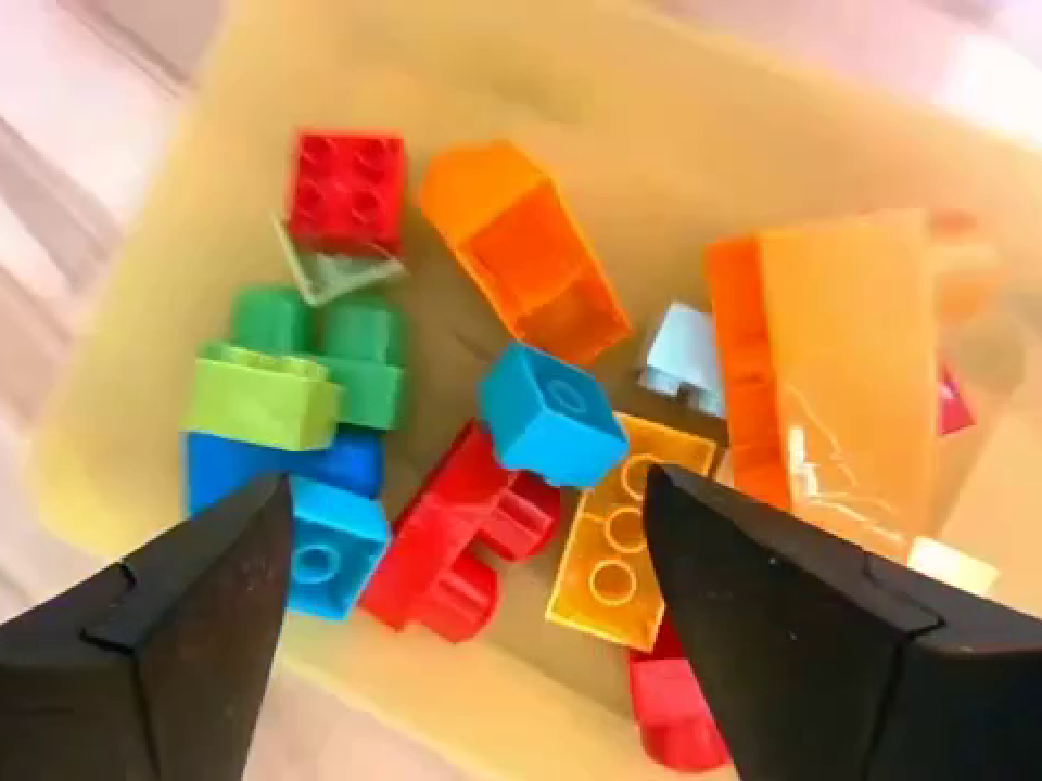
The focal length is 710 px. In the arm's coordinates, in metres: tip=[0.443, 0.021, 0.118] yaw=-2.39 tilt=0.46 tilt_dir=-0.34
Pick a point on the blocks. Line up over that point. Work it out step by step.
Blocks: at (563, 424)
Going straight down, the gripper lands at: (528, 471)
Offset right in the image ≈ 0.009 m
Offset up in the image ≈ 0.013 m
Image right, in the arm's axes = (cos(yaw), sin(yaw)) = (cos(-2.39), sin(-2.39)) = (-0.731, -0.683)
Image up, in the arm's axes = (-sin(yaw), cos(yaw)) = (0.683, -0.731)
Move = offset right · image right + offset up · image up = 0.009 · (-0.731, -0.683) + 0.013 · (0.683, -0.731) = (0.002, -0.016) m
Target = tip + move = (0.443, 0.021) + (0.002, -0.016) = (0.445, 0.005) m
Length of the move = √(0.002² + (-0.016)²) = 0.016 m
Lined up to begin with (within 0.02 m)? 0.016 < 0.02, so yes
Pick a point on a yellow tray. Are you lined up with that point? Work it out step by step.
Yellow tray: at (116, 402)
Going straight down, the gripper lands at: (528, 471)
Offset right in the image ≈ -0.151 m
Offset up in the image ≈ 0.020 m
Image right, in the arm's axes = (cos(yaw), sin(yaw)) = (cos(-2.39), sin(-2.39)) = (-0.731, -0.683)
Image up, in the arm's axes = (-sin(yaw), cos(yaw)) = (0.683, -0.731)
Move = offset right · image right + offset up · image up = -0.151 · (-0.731, -0.683) + 0.020 · (0.683, -0.731) = (0.124, 0.089) m
Target = tip + move = (0.443, 0.021) + (0.124, 0.089) = (0.567, 0.110) m
Length of the move = √(0.124² + 0.089²) = 0.153 m
Lined up (within 0.02 m)? 0.153 ≥ 0.02, so no
